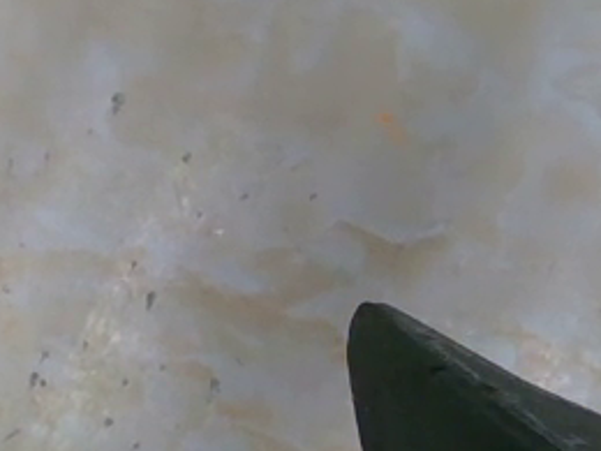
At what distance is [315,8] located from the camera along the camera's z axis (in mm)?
277

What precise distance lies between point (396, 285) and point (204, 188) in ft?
0.187

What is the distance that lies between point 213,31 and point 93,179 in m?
0.054

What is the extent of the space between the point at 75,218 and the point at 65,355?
0.129 feet

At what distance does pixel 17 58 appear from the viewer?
0.929ft

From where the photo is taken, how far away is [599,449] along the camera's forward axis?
101 mm

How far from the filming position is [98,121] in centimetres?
28.1

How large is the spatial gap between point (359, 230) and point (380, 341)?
0.448 feet

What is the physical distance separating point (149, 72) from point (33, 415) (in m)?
0.104

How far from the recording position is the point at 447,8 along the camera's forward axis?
27.4 cm

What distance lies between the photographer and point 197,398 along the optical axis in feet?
0.918

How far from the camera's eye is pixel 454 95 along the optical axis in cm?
27.4

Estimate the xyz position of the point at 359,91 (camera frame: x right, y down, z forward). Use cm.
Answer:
(1.4, -3.6, 27.6)

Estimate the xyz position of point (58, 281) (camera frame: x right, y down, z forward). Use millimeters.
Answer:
(-70, 16, 283)

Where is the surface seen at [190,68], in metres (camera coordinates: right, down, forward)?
(-0.031, -0.044, 0.279)

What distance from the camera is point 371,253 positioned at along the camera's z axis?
27.6 cm

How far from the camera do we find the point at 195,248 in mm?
280

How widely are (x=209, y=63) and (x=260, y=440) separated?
0.104 m
